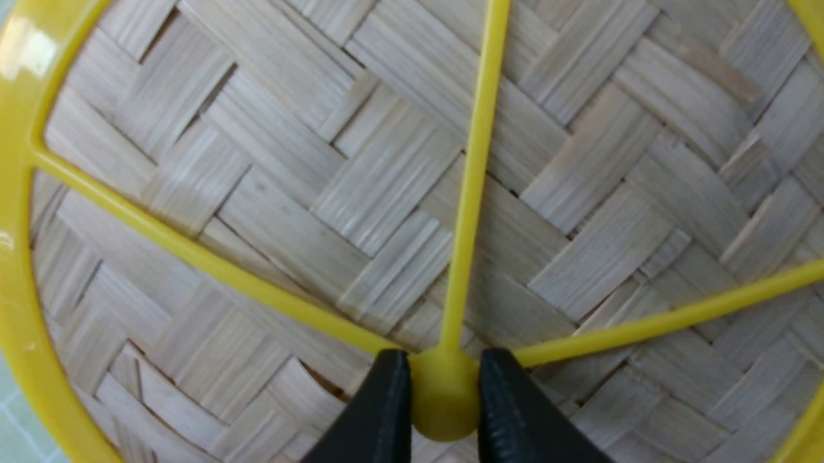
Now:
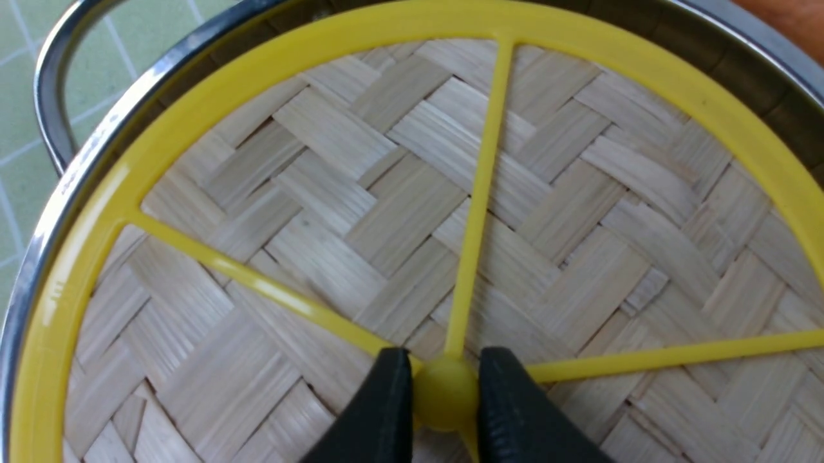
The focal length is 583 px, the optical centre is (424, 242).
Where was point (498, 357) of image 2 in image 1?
on the gripper
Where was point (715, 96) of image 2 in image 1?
out of view
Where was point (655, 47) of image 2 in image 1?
out of view
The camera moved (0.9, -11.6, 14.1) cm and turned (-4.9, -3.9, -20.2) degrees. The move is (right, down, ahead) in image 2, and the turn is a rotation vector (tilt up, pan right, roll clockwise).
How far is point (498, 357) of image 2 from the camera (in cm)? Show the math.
In image 1: it moves with the camera, so can't triangulate
Depth by eye ≈ 10.9 cm
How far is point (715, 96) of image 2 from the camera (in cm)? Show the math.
In image 1: out of view, so can't triangulate
Depth by eye ≈ 15.8 cm
